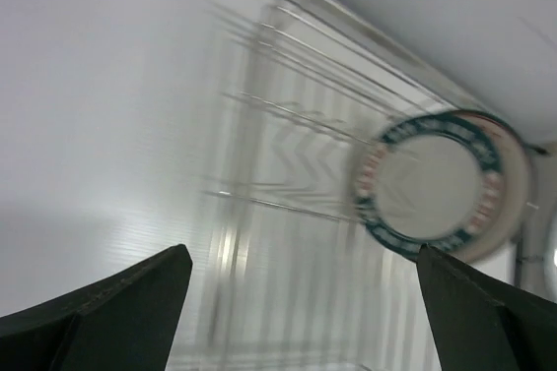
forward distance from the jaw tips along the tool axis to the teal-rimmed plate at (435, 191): 23.2 cm
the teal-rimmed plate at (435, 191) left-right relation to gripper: Right
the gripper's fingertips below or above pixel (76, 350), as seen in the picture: Above
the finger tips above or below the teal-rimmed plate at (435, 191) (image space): Below
